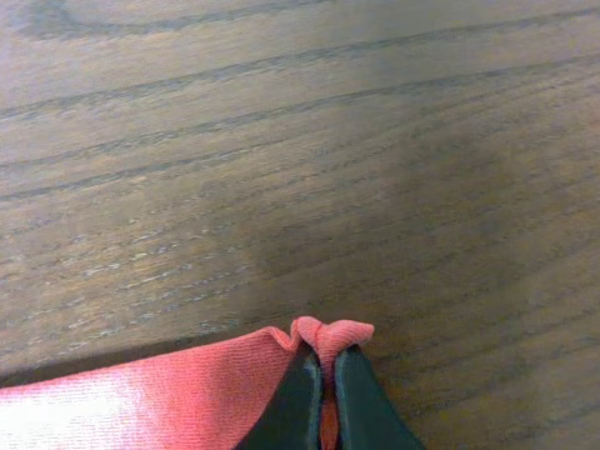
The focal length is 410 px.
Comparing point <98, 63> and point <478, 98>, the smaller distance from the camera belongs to point <478, 98>.
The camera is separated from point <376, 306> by 10.5 cm.
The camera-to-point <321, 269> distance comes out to 11.0 cm.
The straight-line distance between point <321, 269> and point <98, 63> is 10.2 cm.
